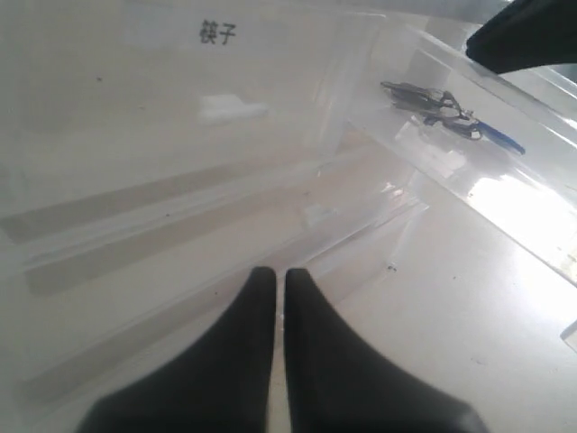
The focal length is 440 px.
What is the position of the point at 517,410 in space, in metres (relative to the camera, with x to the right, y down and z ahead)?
(0.159, 0.148, 0.309)

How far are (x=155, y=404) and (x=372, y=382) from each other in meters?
0.029

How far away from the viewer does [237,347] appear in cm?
7.7

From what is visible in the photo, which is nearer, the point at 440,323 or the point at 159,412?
the point at 159,412

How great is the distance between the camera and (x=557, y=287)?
0.454m

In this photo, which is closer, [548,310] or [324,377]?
[324,377]

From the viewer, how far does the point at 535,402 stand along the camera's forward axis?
31.9cm

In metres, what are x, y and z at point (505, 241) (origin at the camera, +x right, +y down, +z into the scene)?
(0.249, 0.051, 0.511)

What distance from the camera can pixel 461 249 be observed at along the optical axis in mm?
472

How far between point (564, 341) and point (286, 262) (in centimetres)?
24.8

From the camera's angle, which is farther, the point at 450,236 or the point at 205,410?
the point at 450,236

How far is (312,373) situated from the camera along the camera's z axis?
0.068m

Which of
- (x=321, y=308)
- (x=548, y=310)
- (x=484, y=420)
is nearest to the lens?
(x=321, y=308)

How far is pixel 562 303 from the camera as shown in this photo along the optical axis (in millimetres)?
432

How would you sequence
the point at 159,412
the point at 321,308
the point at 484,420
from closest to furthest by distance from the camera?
the point at 159,412 < the point at 321,308 < the point at 484,420

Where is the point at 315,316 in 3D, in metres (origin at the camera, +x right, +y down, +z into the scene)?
(0.006, 0.023, 0.087)

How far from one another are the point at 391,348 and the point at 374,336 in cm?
1.5

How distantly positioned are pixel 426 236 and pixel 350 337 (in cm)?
42.4

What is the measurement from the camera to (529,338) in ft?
1.233

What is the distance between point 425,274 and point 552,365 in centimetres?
11.9

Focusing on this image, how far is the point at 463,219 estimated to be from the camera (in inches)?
20.95

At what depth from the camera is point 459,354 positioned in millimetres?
340
